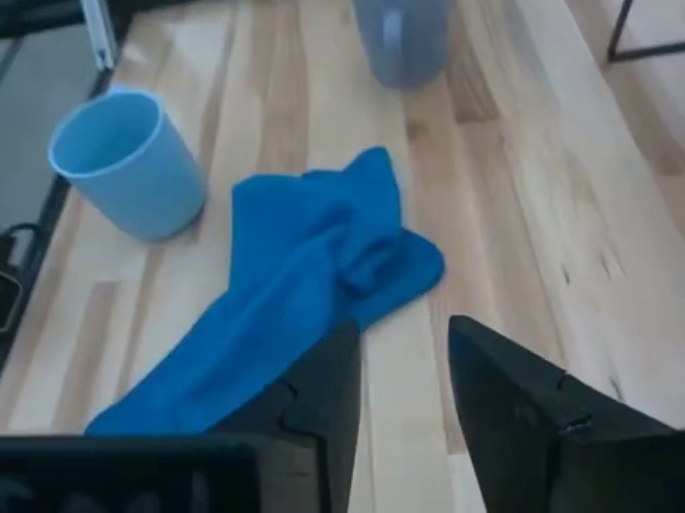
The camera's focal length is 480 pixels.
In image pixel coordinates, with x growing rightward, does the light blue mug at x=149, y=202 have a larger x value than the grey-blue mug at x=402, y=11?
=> No
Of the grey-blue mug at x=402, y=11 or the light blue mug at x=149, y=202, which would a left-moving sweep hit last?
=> The light blue mug
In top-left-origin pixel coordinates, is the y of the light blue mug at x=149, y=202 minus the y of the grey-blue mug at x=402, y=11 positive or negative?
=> Positive
